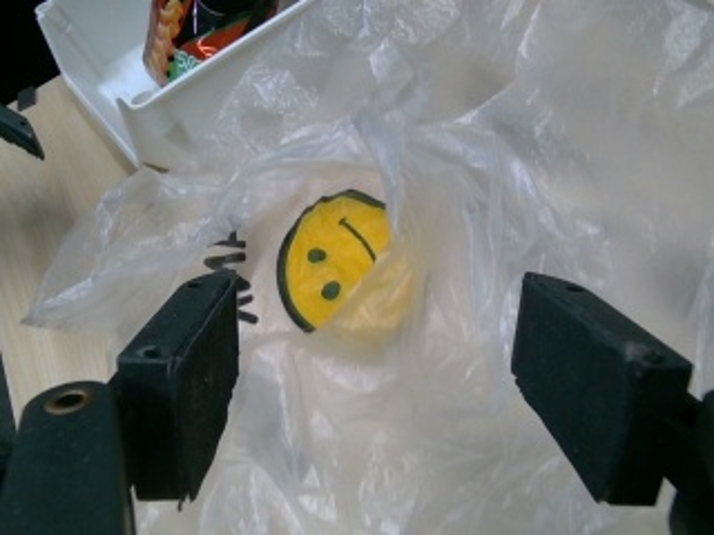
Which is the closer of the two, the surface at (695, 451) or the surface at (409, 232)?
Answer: the surface at (695, 451)
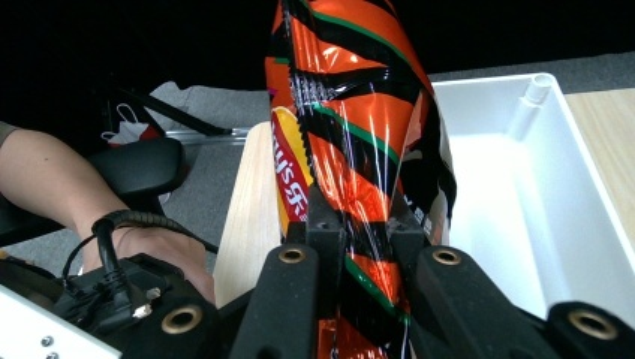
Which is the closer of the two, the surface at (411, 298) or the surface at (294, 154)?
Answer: the surface at (411, 298)
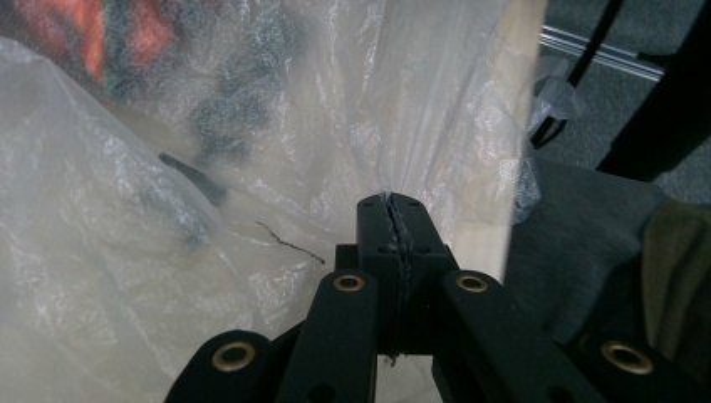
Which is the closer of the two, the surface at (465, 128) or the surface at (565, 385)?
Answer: the surface at (565, 385)
